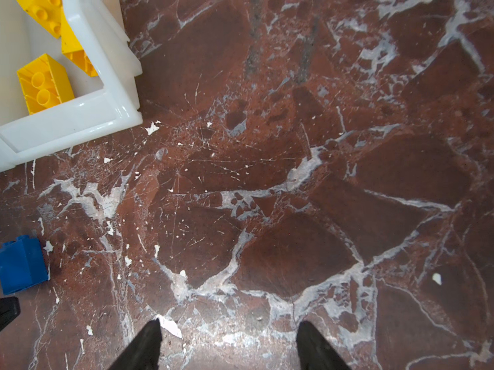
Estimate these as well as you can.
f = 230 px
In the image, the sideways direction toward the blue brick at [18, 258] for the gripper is left.
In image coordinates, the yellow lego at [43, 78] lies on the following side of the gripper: left.
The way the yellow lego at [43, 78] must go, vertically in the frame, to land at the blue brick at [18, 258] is down.
